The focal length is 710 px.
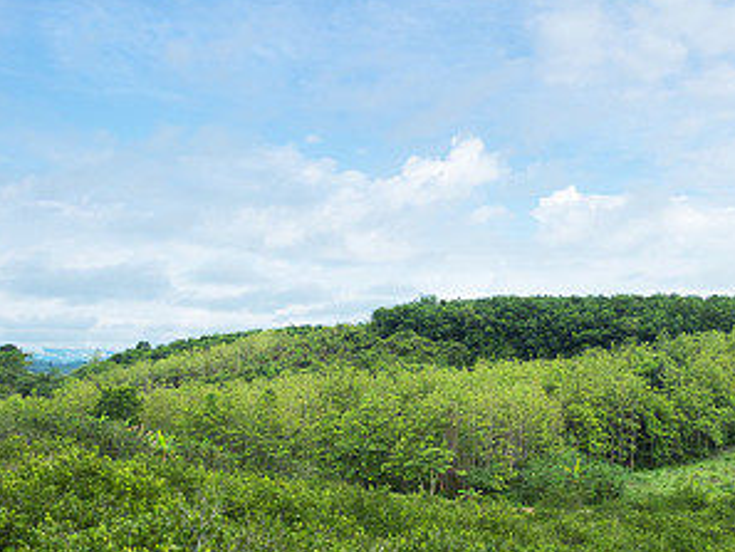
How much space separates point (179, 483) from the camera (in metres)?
26.9

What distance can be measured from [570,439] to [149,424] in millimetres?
41165

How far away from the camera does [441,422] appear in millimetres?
67455

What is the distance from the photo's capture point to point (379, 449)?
64353 millimetres

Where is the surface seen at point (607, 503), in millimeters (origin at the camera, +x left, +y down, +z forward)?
(-19062, 17809, 51627)

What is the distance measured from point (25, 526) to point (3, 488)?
2.57 metres

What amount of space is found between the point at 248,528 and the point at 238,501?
22.9 feet

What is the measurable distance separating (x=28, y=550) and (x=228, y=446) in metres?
47.1

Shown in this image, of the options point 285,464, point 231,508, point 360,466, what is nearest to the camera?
point 231,508

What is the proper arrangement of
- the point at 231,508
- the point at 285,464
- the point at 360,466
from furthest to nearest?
the point at 360,466, the point at 285,464, the point at 231,508

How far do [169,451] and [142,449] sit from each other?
5.99 meters

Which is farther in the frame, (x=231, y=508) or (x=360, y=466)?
(x=360, y=466)

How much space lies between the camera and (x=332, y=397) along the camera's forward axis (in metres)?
78.6

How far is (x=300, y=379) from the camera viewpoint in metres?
82.3

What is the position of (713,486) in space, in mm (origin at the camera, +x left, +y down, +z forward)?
(-32876, 20159, 60287)

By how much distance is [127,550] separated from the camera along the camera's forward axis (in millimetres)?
14911

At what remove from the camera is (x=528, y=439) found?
7104 centimetres

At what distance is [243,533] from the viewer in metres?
17.6

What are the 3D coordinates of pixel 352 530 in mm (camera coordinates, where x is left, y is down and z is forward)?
(-88, 7954, 22868)

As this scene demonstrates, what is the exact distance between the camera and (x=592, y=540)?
1002 inches

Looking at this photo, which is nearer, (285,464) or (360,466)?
(285,464)

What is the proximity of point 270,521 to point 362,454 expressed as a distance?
44.3 m
